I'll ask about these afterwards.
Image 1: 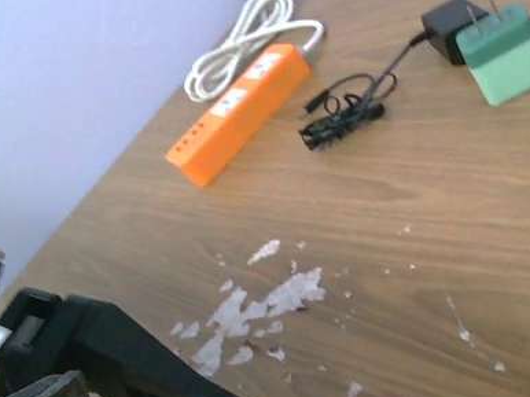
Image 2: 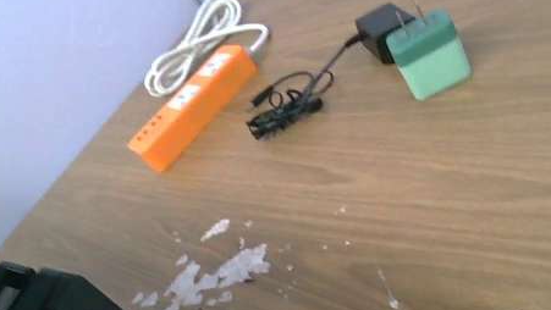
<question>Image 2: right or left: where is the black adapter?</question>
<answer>right</answer>
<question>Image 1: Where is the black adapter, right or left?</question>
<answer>right</answer>
